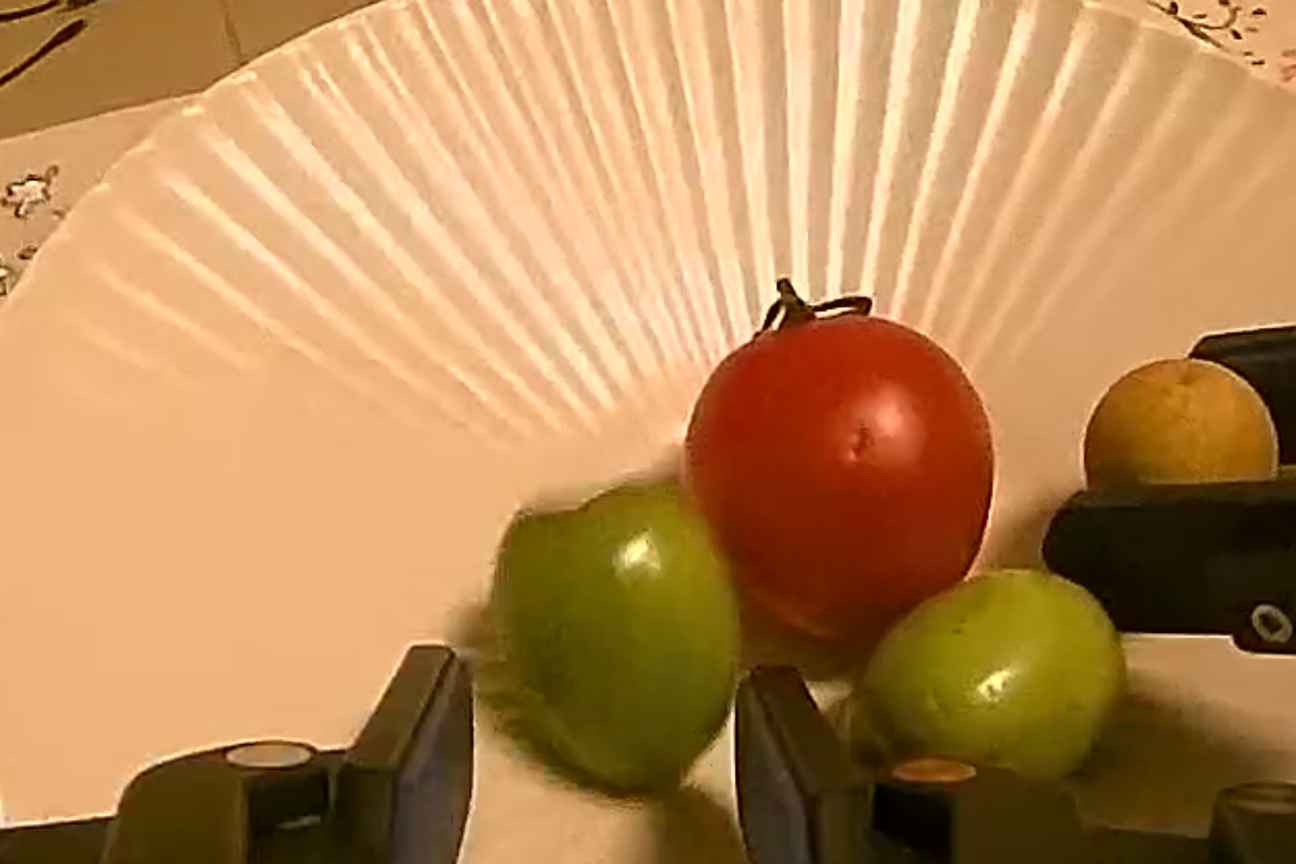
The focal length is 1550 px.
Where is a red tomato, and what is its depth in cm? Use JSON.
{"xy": [838, 474], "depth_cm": 18.1}
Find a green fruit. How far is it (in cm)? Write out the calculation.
Position in the image: (619, 661)
Edge pixels: (570, 501), (655, 799)
Apparent size = sqrt((655 - 570)**2 + (799 - 501)**2) = 310 px
True size ~ 3.7 cm
Distance = focal length * true size / apparent size = 1550 * 3.7 / 310 = 18.5 cm
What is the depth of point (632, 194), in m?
0.233
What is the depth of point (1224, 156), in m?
0.225
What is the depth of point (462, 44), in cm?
23.2
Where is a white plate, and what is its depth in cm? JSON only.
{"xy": [439, 208], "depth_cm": 22.3}
